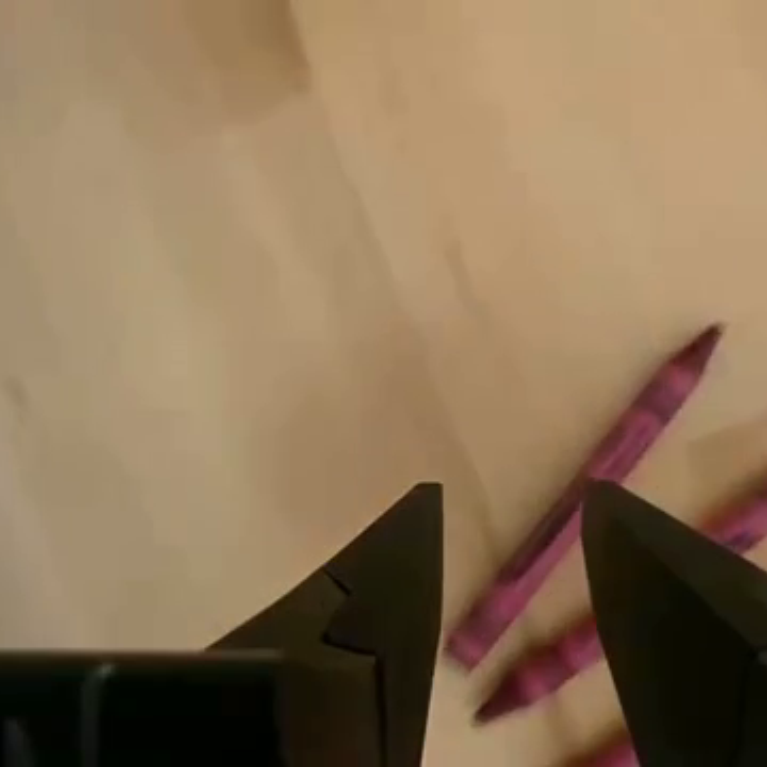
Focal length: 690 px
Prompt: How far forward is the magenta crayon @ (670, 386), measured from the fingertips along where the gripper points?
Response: approx. 4.6 cm

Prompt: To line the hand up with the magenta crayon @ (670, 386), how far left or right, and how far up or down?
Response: right: 3.6 cm, up: 0.3 cm

